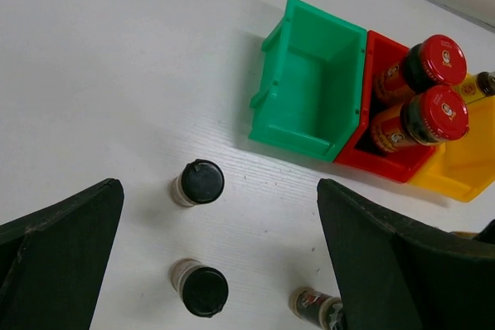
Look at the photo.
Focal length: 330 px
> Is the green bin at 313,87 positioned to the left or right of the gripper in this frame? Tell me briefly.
Right.
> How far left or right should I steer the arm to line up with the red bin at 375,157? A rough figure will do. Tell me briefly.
Approximately 20 centimeters right.
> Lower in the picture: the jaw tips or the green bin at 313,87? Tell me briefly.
In the picture, the jaw tips appear lower than the green bin at 313,87.
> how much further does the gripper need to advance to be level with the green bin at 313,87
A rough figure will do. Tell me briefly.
29 centimeters in the pointing direction.
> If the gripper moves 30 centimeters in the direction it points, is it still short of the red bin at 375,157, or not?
nope
